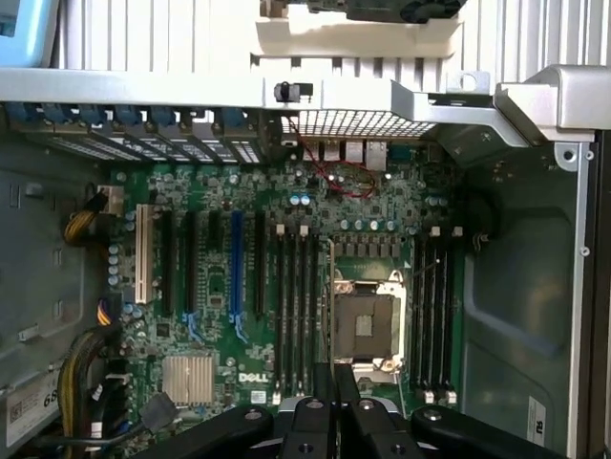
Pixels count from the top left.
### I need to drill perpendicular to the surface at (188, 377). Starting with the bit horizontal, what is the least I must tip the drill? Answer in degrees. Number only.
83

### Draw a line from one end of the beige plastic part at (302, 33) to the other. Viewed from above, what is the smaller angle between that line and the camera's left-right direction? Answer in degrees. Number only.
1

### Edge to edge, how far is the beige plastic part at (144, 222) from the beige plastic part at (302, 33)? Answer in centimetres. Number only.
17.1

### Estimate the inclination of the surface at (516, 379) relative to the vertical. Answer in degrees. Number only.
2

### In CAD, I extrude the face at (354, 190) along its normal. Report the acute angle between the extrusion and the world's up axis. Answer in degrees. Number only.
1

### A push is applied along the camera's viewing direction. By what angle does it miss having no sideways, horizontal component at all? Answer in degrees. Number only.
5

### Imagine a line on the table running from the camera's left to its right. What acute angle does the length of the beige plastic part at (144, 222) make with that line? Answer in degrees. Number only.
89

